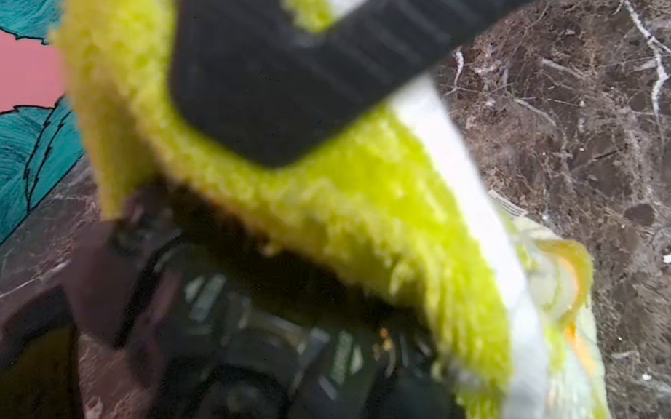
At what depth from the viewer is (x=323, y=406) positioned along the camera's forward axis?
0.068 meters

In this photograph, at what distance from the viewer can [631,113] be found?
1.058 ft

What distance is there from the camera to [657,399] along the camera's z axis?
22.2 centimetres

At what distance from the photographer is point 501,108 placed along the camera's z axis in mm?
368

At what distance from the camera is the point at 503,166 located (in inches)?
13.05

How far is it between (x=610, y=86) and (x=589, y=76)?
2.1 centimetres

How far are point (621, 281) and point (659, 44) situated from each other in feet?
0.720

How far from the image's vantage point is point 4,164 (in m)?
0.483

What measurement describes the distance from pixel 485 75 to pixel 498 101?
0.036 meters

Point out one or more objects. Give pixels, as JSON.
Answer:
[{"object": "dial", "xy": [258, 333]}, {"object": "black watch", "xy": [252, 380]}]

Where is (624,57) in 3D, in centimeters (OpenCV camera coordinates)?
(23.7, -11.5, 35.7)

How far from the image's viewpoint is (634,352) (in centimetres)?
23.6

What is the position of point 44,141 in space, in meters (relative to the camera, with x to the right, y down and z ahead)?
(-0.268, -0.066, 0.508)

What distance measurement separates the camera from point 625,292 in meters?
0.254
